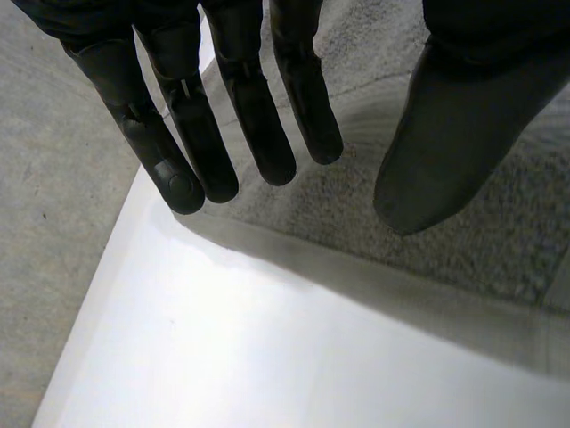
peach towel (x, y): Can't see any peach towel
distance camera to the point at (322, 305): 0.157 metres
